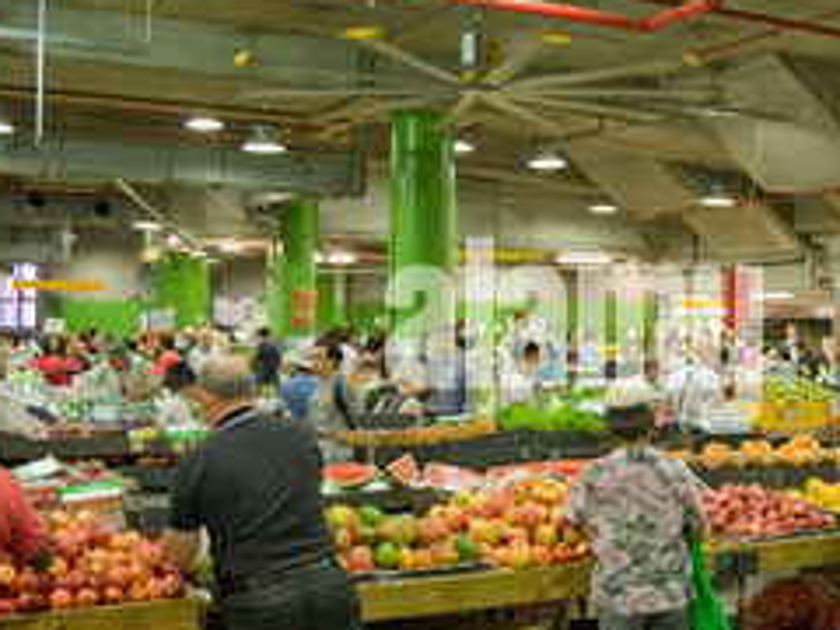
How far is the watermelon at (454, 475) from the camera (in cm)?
566.0
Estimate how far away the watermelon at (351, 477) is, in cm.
507.0
